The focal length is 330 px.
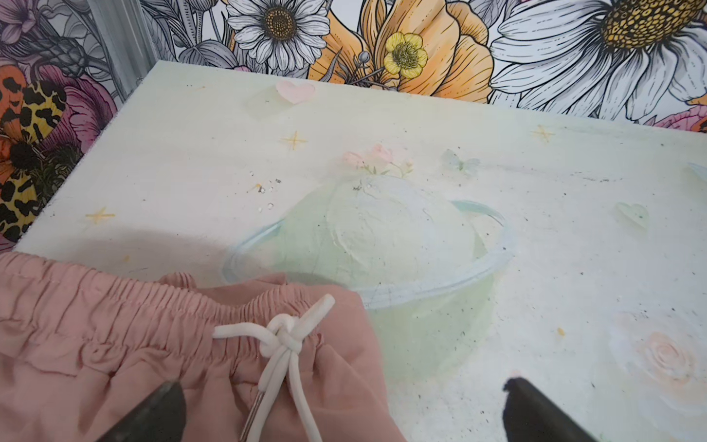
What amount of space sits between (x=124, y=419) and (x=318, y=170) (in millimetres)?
289

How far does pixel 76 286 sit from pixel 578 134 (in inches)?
21.77

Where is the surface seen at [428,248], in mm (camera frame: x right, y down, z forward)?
(70, 24, 308)

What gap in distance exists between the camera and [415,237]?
1.029 feet

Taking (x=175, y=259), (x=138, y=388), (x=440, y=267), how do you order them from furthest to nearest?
(x=440, y=267) → (x=175, y=259) → (x=138, y=388)

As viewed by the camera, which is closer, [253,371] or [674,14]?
[253,371]

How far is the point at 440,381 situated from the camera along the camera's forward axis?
24.0 cm

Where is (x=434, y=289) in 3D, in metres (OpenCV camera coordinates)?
(0.069, 0.055, 0.283)

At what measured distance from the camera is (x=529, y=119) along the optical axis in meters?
0.46

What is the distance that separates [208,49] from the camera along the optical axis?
434 millimetres

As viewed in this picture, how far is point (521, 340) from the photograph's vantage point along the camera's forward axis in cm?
26.7

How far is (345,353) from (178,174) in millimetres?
241

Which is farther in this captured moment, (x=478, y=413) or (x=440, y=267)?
(x=440, y=267)

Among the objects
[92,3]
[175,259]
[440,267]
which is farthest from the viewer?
[92,3]

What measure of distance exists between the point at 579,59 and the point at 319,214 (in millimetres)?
402

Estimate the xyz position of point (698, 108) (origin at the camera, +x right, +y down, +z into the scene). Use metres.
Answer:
(0.504, -0.153, 0.487)

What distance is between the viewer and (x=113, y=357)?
0.588 feet

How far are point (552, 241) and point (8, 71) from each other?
20.53 inches

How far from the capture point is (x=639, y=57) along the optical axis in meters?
0.43

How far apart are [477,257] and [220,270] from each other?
9.01 inches

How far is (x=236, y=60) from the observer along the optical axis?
446 mm

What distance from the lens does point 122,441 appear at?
7.1 centimetres

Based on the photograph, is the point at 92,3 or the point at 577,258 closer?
the point at 577,258
